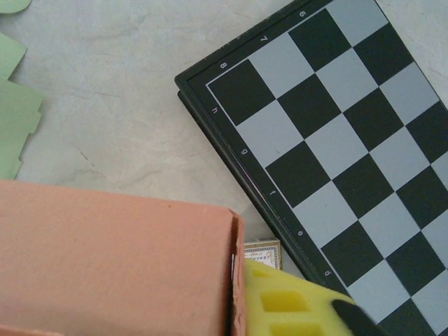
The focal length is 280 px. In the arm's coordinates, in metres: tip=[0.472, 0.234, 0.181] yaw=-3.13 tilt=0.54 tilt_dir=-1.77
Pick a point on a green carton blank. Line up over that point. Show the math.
Green carton blank: at (21, 101)
Going straight down, the gripper lands at: (205, 225)
Error right in the picture ≈ -0.152 m
Error up in the picture ≈ 0.103 m
Picture right, in the arm's axes = (cos(yaw), sin(yaw)) = (cos(-3.13), sin(-3.13)) = (-1.000, -0.012)
Picture up, in the arm's axes = (-sin(yaw), cos(yaw)) = (0.012, -1.000)
Move = error right × picture right + error up × picture up = -0.152 × (-1.000, -0.012) + 0.103 × (0.012, -1.000) = (0.153, -0.101) m
Target = tip + move = (0.472, 0.234) + (0.153, -0.101) = (0.625, 0.133) m
Distance to move = √(0.153² + (-0.101)²) = 0.183 m
Already lined up (within 0.02 m)? 0.183 ≥ 0.02, so no
